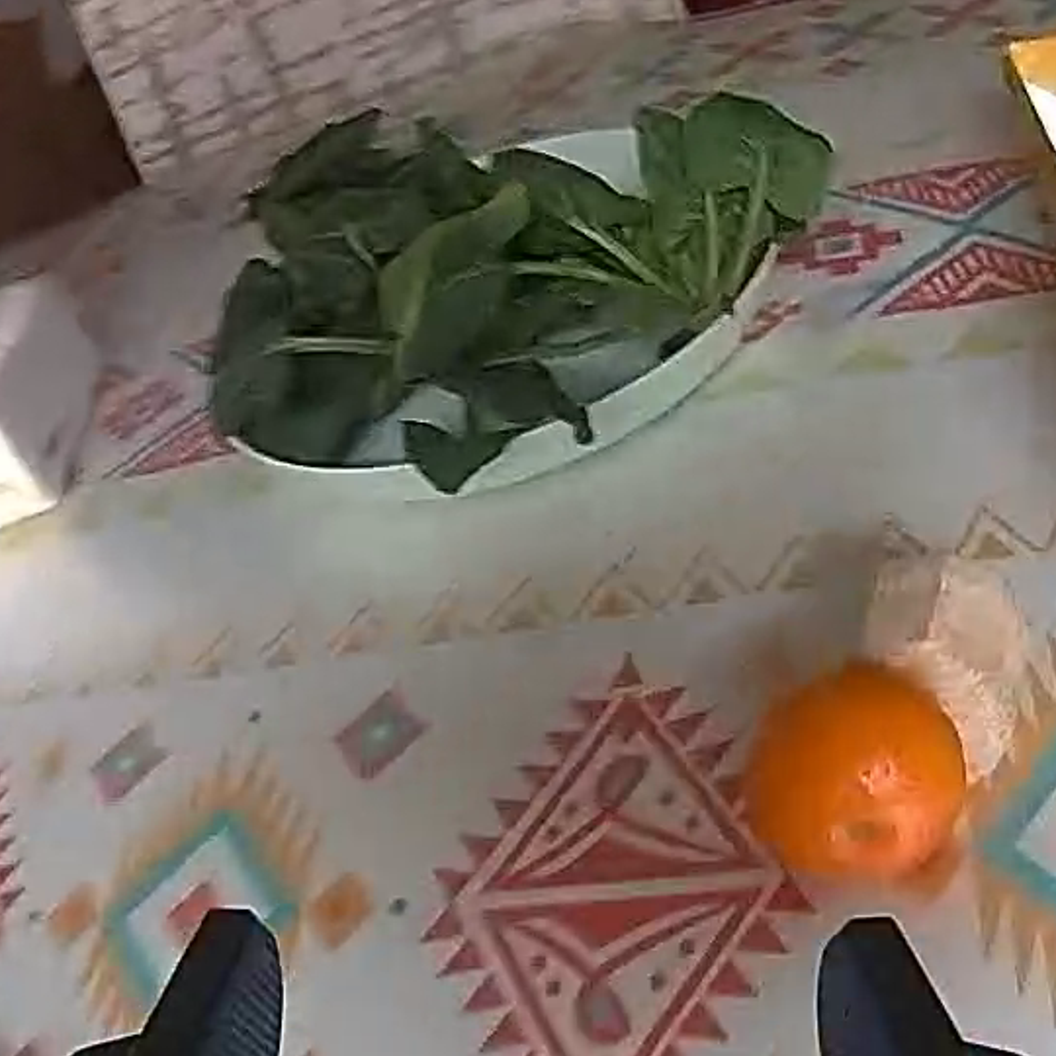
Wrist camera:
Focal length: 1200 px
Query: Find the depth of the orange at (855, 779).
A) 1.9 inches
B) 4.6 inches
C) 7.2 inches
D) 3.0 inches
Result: C) 7.2 inches
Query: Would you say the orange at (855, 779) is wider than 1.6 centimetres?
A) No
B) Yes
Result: B) Yes
